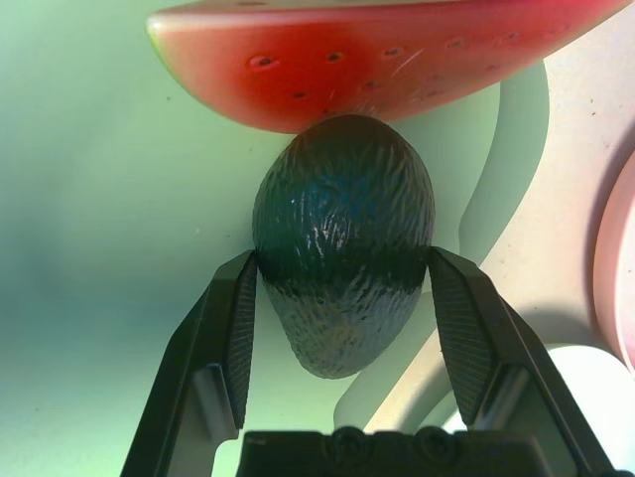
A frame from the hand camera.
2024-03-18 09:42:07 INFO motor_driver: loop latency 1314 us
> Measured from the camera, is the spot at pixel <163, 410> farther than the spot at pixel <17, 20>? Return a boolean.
False
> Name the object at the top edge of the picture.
It is a toy watermelon slice.
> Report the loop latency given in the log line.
The loop latency is 1314 us.
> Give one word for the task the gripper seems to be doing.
Grasping
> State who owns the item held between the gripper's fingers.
I can't tell from the photo who owns it.
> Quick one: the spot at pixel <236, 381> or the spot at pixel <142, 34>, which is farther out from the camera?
The spot at pixel <142, 34>.
